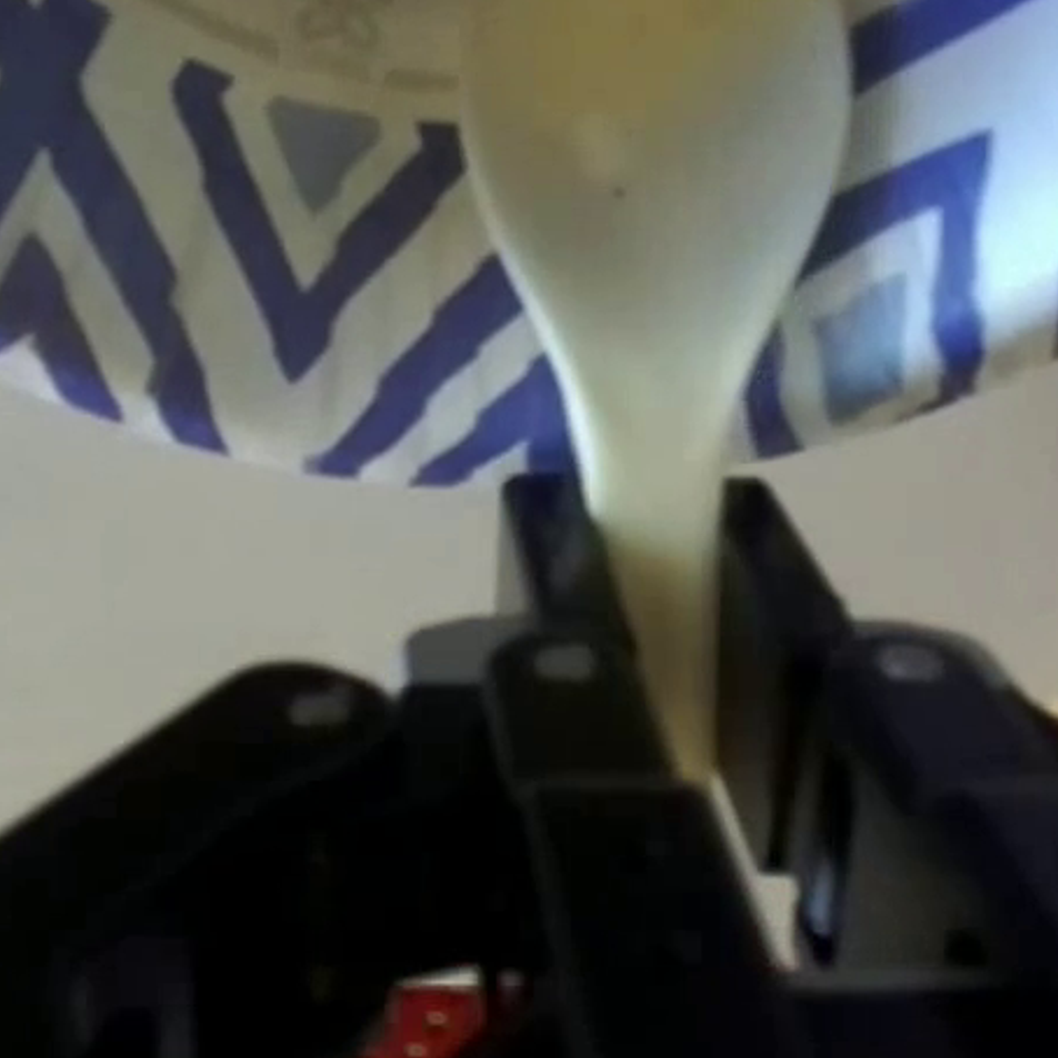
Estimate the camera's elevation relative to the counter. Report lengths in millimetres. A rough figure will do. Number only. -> 141
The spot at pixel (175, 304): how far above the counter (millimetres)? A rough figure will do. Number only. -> 28
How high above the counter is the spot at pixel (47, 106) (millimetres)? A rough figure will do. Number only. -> 19
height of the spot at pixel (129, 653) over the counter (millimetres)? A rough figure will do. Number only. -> 0
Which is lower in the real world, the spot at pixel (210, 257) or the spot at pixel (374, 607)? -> spot at pixel (374, 607)
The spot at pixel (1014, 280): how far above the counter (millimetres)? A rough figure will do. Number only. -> 30
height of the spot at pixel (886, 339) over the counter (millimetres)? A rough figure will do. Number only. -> 30
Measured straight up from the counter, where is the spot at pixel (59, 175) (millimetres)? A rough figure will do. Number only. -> 23
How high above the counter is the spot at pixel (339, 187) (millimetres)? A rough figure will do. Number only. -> 15
